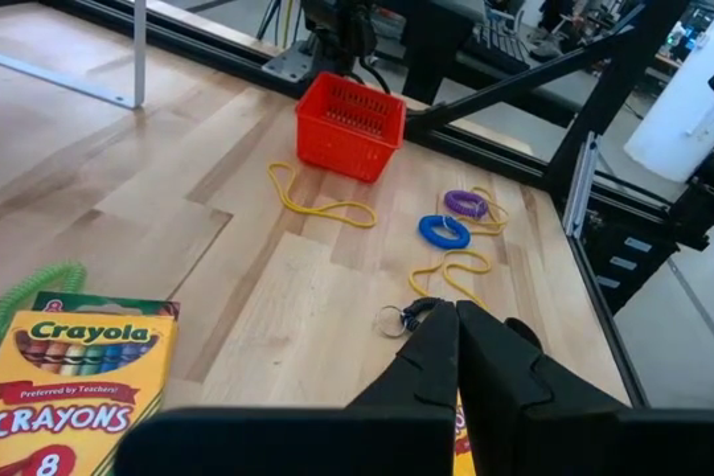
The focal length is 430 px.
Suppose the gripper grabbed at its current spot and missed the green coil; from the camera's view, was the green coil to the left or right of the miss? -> left
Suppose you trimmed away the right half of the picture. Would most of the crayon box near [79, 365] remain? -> yes
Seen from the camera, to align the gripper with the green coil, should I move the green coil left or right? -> right
